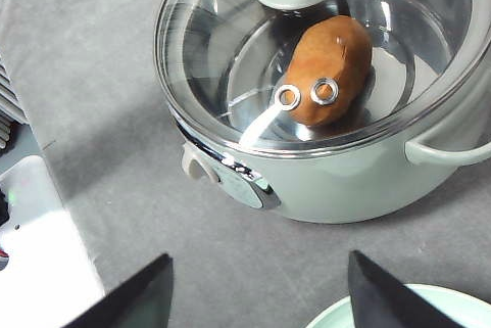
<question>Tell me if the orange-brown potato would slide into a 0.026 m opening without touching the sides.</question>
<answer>nope</answer>
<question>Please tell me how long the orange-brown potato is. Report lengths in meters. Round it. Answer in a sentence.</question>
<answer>The estimate for the length of the orange-brown potato is 0.09 m.</answer>
